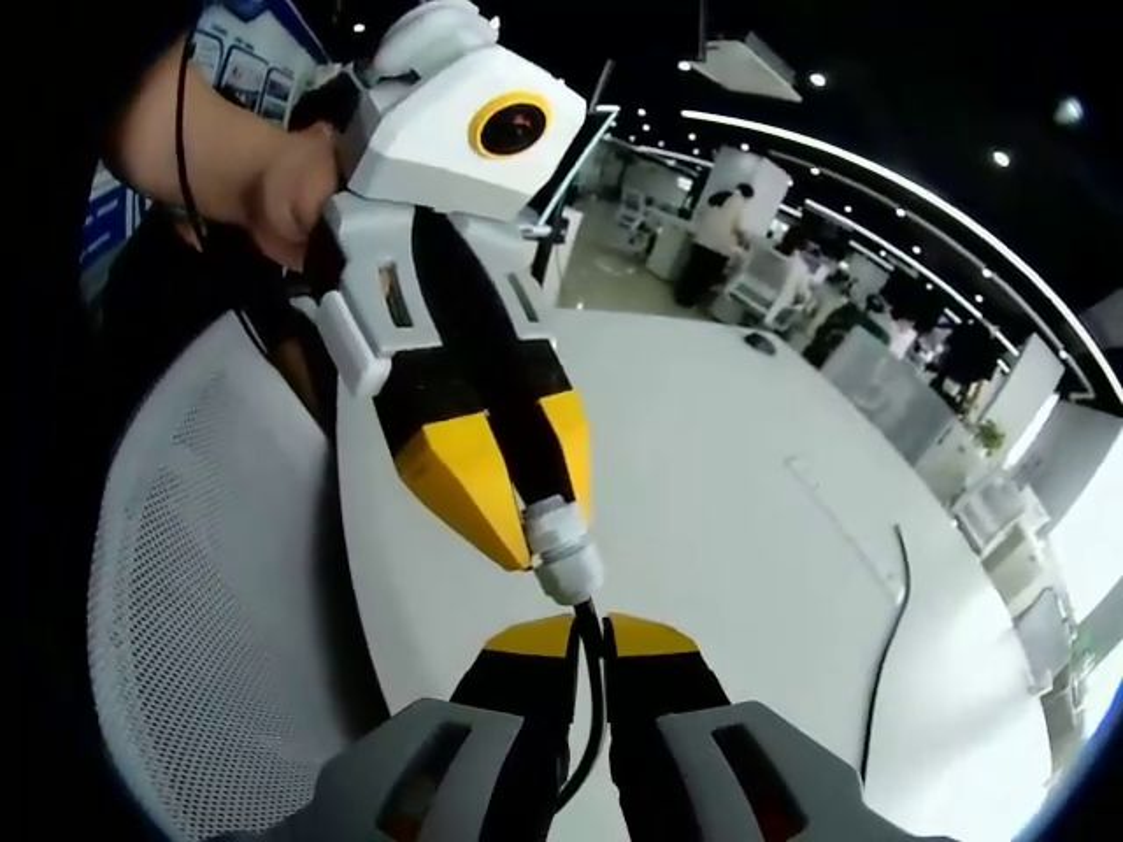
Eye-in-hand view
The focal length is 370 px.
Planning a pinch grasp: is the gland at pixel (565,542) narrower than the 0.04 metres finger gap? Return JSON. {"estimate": true}
